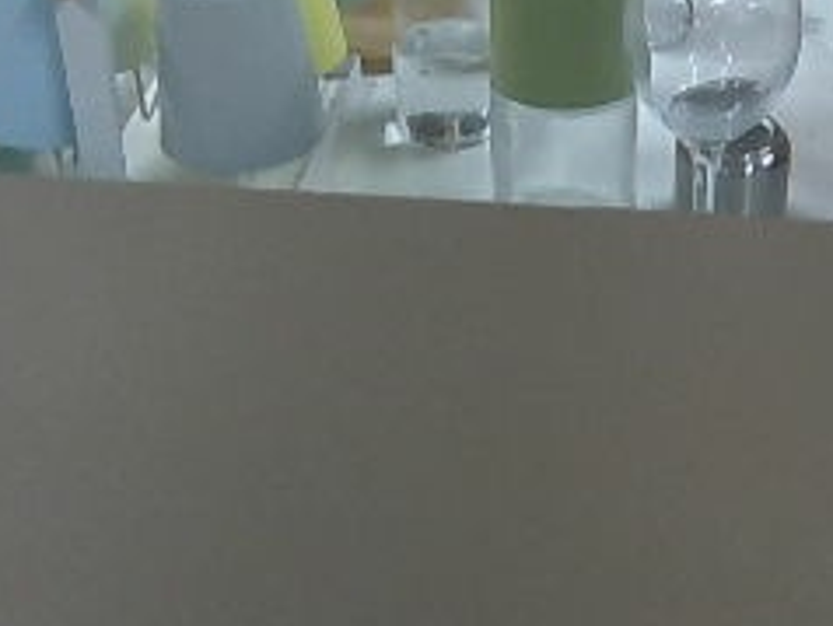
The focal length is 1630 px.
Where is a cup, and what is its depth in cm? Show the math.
Pixel: (243, 106)
Edge pixels: (162, 62), (309, 55)
Size in pixels = √((309 - 162)² + (62 - 55)²) = 147 px
Physical size ≈ 6.3 cm
Distance from the camera = focal length × physical size / size in pixels = 1630 × 6.3 / 147 = 69.9 cm
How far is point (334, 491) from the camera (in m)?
0.519
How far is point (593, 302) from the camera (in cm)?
59.9
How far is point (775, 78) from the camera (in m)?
0.682
